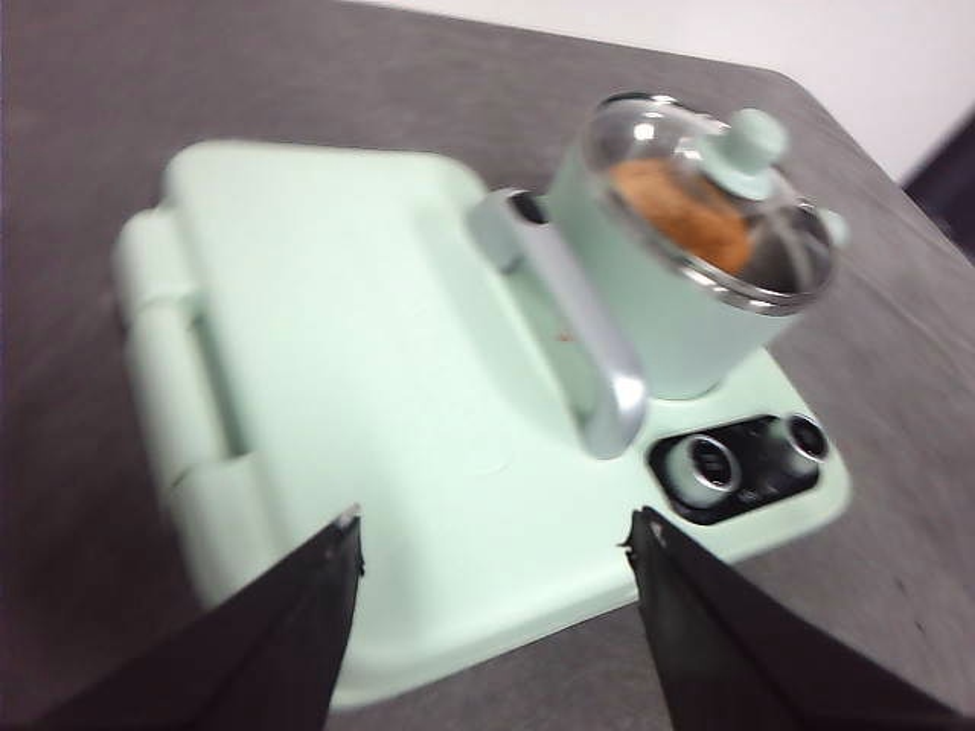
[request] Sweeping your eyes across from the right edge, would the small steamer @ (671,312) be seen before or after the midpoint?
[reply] Before.
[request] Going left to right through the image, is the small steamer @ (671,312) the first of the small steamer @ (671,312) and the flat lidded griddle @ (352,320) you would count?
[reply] No.
